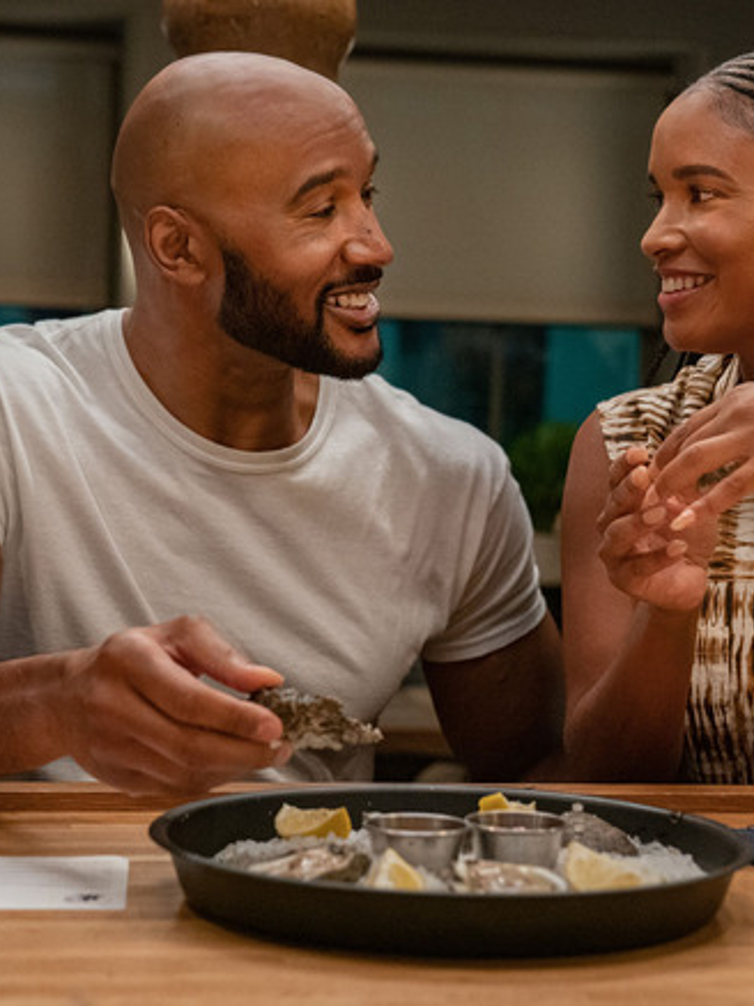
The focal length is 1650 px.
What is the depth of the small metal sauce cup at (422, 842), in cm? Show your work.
Opposite edges: (364, 816), (463, 850)
Actual span ≈ 6.6 cm
Span in pixels = sqrt((463 - 364)^2 + (850 - 816)^2) = 105 px
Depth = focal length * actual span / span in pixels = 1650 * 6.6 / 105 = 103.7 cm
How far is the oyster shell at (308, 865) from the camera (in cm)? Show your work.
Opposite edges: (247, 866), (369, 870)
Actual span ≈ 7.6 cm
Span in pixels = sqrt((369 - 247)^2 + (870 - 866)^2) = 122 px
Depth = focal length * actual span / span in pixels = 1650 * 7.6 / 122 = 102.8 cm
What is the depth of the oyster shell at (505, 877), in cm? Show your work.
Opposite edges: (458, 877), (564, 879)
Actual span ≈ 6.5 cm
Span in pixels = sqrt((564 - 458)^2 + (879 - 877)^2) = 106 px
Depth = focal length * actual span / span in pixels = 1650 * 6.5 / 106 = 101.2 cm
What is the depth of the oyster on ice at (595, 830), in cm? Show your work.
Opposite edges: (562, 814), (634, 856)
Actual span ≈ 5.8 cm
Span in pixels = sqrt((634 - 562)^2 + (856 - 814)^2) = 83 px
Depth = focal length * actual span / span in pixels = 1650 * 5.8 / 83 = 115.3 cm
